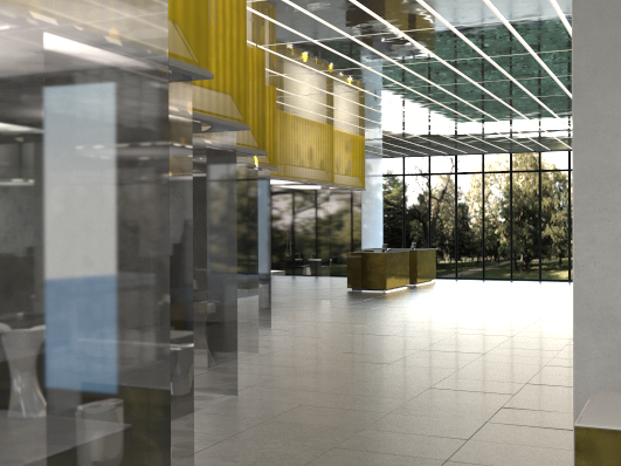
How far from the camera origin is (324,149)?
3373 centimetres

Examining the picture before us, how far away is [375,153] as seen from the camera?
48493mm

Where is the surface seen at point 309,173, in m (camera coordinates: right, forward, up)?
(-0.10, 32.26, 1.86)

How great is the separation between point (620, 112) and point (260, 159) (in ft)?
47.7

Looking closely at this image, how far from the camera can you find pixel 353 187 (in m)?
37.9

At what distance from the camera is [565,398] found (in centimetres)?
1533

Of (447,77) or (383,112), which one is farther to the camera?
(383,112)

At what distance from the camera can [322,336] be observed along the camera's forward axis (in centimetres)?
2302

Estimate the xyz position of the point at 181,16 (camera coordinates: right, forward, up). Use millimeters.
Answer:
(-1148, 9001, 1951)

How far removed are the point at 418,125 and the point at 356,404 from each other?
22706mm

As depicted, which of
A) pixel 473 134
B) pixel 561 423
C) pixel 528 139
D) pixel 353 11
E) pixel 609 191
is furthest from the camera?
pixel 528 139

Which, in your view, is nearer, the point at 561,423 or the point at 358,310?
the point at 561,423

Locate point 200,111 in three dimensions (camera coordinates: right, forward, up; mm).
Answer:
(-1434, 13138, 1592)

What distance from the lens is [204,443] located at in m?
11.3

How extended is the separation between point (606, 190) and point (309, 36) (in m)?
9.56

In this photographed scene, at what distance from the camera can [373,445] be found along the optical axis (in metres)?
11.6

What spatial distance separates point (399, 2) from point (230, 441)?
7856mm

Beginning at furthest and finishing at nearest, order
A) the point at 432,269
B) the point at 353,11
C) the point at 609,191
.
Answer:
the point at 432,269 > the point at 353,11 > the point at 609,191

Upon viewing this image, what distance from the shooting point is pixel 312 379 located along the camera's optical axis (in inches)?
645

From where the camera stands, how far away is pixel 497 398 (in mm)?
15145

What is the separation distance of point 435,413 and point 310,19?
22.8ft

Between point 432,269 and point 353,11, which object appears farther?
point 432,269

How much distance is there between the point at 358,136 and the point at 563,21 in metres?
20.4
